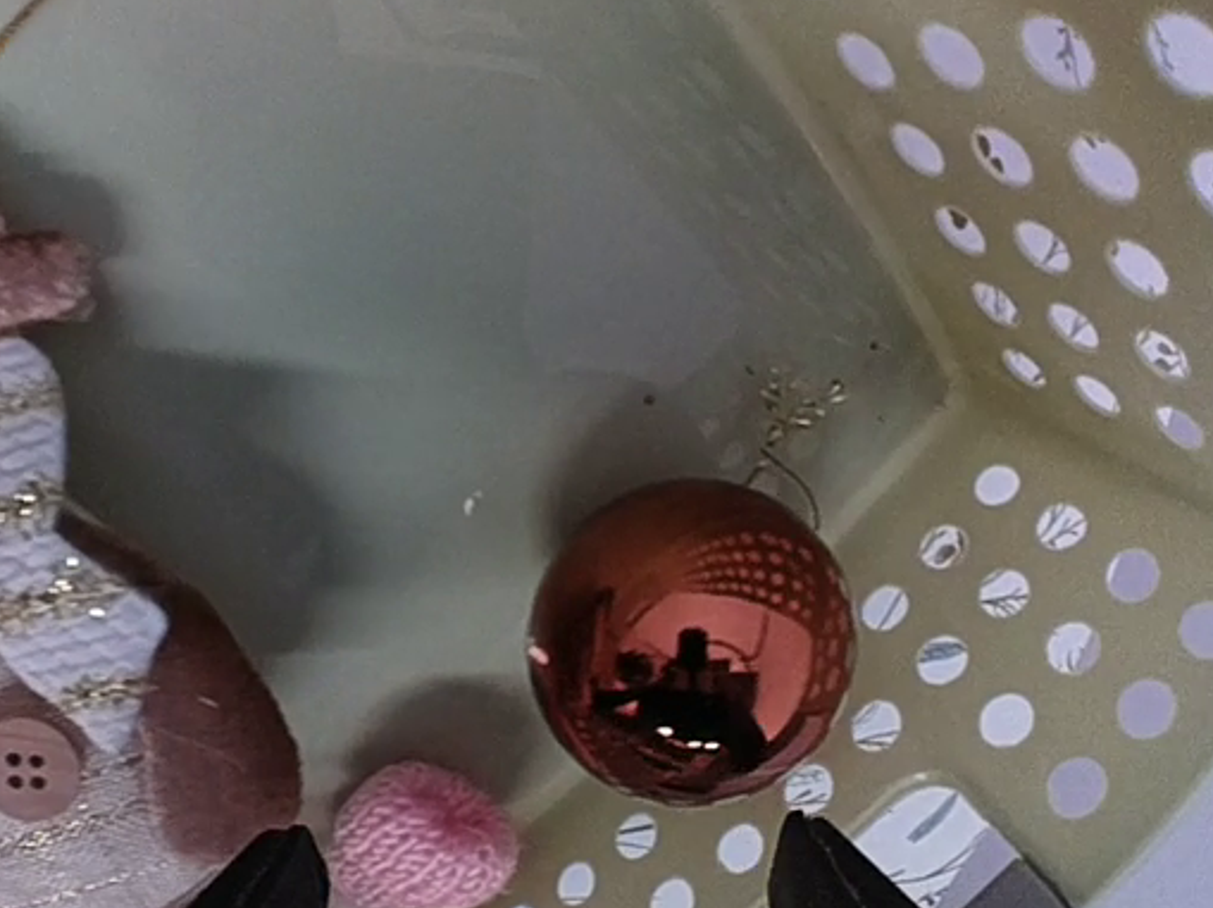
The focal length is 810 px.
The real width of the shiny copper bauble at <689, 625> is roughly 44 mm.
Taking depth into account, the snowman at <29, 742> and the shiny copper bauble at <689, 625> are 86 mm apart.
